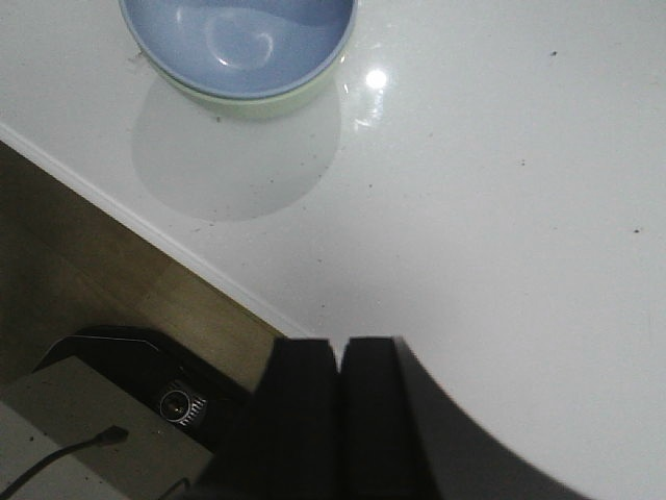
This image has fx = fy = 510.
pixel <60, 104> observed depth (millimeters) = 353
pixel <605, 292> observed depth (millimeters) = 326
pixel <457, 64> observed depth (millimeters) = 369
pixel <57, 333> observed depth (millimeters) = 1086
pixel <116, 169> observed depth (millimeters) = 341
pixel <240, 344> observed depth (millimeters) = 1084
